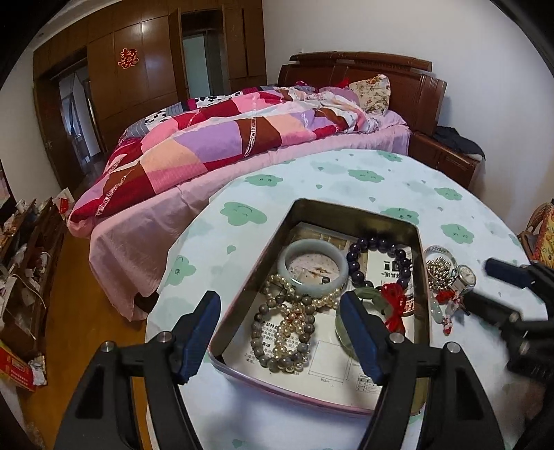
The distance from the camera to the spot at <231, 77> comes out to 2.40 m.
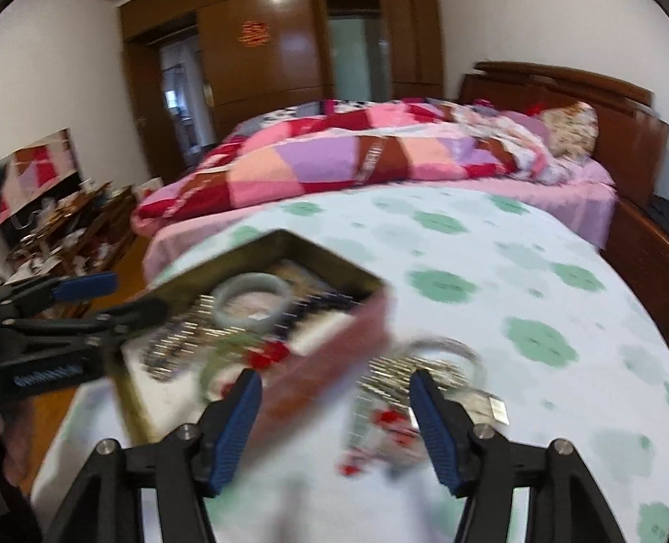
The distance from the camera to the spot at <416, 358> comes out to 0.20 m.
